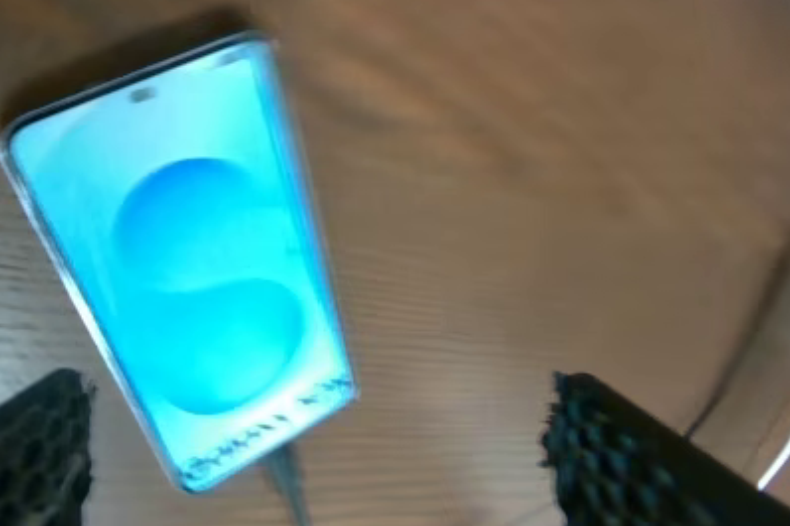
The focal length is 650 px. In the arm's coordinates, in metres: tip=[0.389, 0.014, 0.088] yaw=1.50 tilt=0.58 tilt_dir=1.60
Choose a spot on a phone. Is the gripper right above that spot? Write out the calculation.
Phone: pixel (151, 163)
Going straight down, the gripper lands at: (123, 195)
Error right in the picture ≈ 0.008 m
Error up in the picture ≈ 0.008 m
Picture right, in the arm's axes = (cos(yaw), sin(yaw)) = (cos(1.50), sin(1.50)) = (0.071, 0.997)
Picture up, in the arm's axes = (-sin(yaw), cos(yaw)) = (-0.997, 0.071)
Move = error right × picture right + error up × picture up = 0.008 × (0.071, 0.997) + 0.008 × (-0.997, 0.071) = (-0.007, 0.009) m
Target = tip + move = (0.389, 0.014) + (-0.007, 0.009) = (0.382, 0.023) m
Distance to move = √((-0.007)² + 0.009²) = 0.011 m
Lined up (within 0.02 m)? 0.011 < 0.02, so yes
